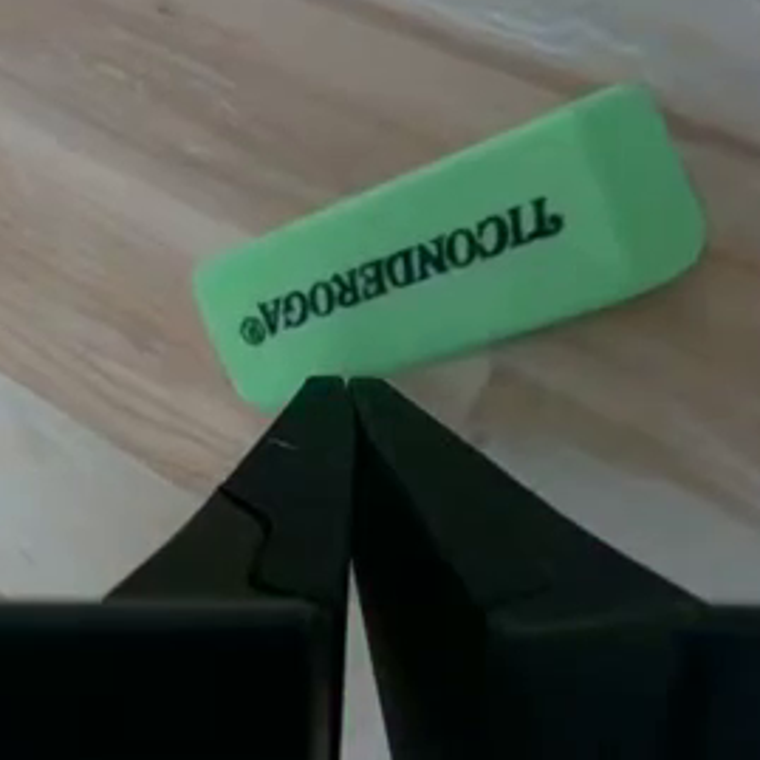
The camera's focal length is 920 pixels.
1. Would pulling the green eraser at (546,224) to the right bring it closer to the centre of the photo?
No.
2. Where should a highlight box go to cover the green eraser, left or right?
Right.
